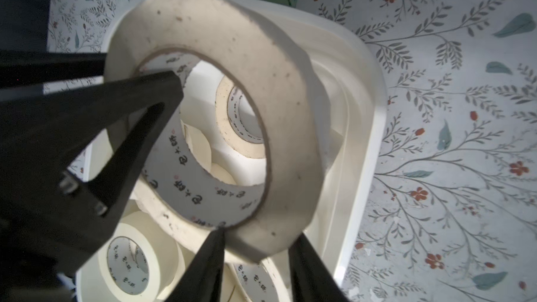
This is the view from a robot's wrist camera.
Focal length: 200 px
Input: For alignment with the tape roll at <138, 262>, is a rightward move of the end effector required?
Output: no
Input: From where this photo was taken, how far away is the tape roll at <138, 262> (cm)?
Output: 31.2
